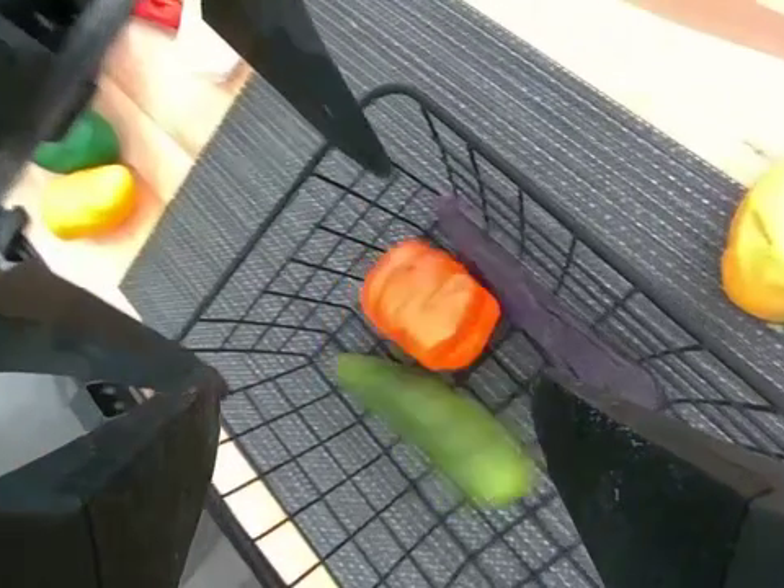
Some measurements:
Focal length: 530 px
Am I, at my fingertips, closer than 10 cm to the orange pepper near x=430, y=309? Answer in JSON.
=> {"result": false}
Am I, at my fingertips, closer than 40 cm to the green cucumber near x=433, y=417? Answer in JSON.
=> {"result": true}
